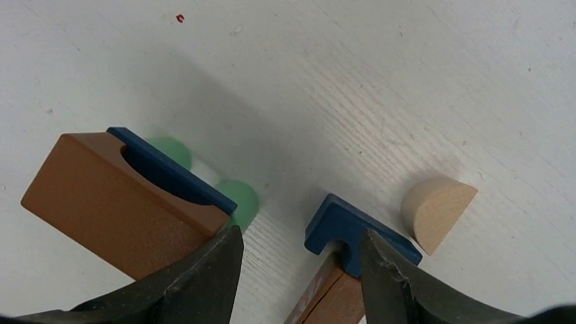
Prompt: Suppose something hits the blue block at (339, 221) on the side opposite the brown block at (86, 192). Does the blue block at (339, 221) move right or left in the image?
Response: left

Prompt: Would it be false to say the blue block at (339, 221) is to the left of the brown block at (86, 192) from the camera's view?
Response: yes

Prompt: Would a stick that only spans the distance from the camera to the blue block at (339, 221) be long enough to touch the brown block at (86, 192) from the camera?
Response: yes

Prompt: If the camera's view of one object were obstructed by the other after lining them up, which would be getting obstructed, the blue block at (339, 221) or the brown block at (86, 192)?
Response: the blue block

